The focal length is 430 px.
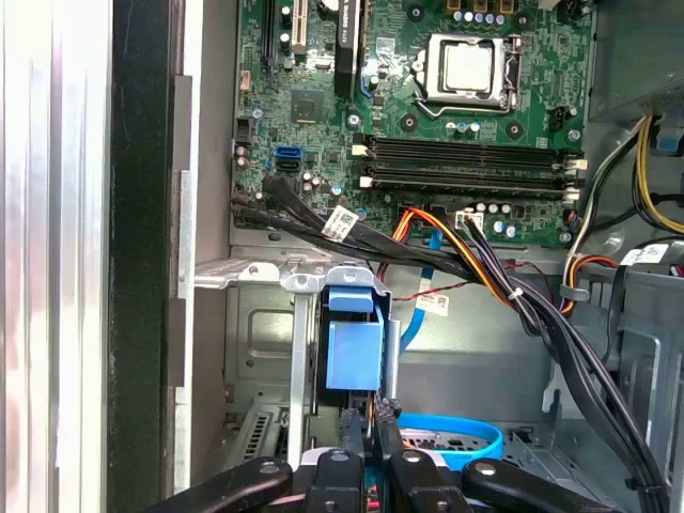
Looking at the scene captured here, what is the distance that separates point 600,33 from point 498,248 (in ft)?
0.558

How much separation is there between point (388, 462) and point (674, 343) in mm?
184

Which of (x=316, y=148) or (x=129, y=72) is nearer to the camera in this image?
(x=129, y=72)

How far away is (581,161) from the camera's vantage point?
0.924 feet

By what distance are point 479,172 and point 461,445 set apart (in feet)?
0.630

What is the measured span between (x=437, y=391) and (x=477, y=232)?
13.6 cm

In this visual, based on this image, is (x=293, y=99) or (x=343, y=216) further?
(x=293, y=99)

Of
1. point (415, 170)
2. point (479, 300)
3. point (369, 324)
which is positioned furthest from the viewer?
point (479, 300)

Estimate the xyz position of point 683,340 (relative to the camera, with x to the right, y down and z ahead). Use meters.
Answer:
(0.170, 0.039, 0.208)

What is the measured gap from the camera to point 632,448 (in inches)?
7.89

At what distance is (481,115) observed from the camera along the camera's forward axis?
0.969 ft

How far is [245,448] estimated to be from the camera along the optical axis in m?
0.258

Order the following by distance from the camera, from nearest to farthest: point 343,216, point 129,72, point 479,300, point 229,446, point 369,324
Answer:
point 129,72 → point 369,324 → point 343,216 → point 229,446 → point 479,300

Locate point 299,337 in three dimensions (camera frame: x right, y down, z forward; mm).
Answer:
(-16, 29, 164)

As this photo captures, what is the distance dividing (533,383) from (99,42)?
0.414m

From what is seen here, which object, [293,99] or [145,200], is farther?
[293,99]

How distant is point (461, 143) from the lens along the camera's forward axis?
11.43 inches

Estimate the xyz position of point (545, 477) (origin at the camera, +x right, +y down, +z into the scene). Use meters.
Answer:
(0.131, 0.137, 0.268)

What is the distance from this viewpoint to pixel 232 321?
0.314 metres

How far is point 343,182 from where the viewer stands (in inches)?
11.61

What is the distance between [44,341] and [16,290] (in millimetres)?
43

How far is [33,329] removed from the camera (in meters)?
0.317

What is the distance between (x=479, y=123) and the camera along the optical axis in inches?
11.64
